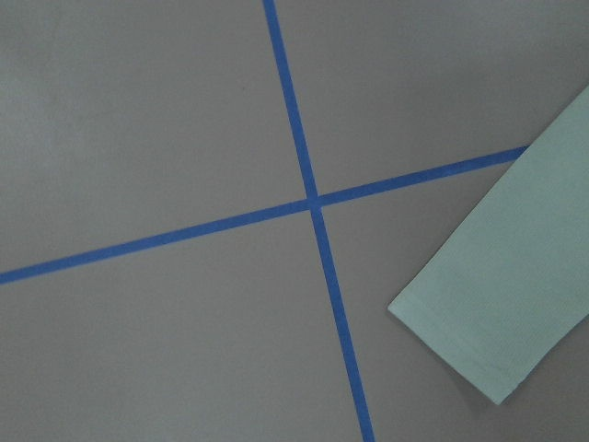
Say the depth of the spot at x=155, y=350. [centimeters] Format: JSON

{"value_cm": 37.4}

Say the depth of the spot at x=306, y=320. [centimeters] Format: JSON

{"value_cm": 37.0}

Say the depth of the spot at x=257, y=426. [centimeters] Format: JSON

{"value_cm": 36.7}

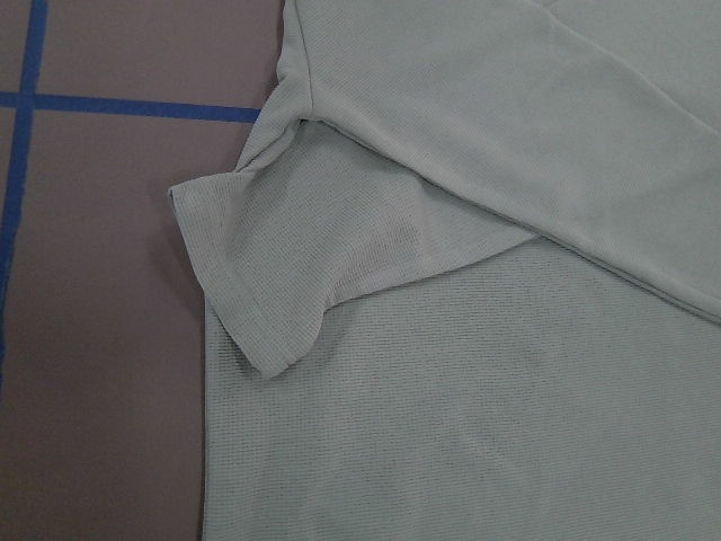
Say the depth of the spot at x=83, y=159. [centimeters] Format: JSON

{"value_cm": 30.4}

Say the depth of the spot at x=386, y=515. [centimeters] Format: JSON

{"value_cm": 29.1}

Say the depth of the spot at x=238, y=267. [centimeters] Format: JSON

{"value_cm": 30.0}

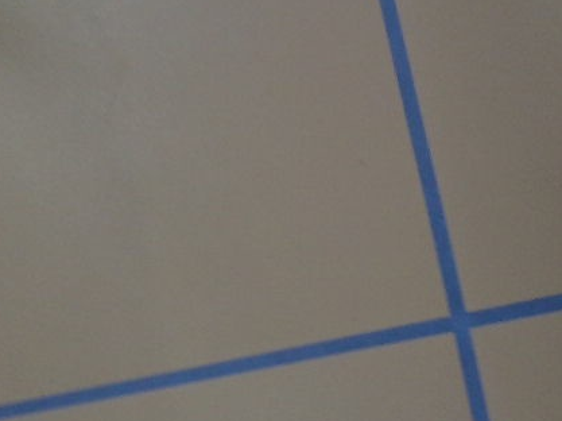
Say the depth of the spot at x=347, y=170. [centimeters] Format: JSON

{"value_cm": 37.2}

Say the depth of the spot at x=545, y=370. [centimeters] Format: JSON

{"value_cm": 34.2}

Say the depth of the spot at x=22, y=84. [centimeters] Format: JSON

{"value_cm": 42.4}

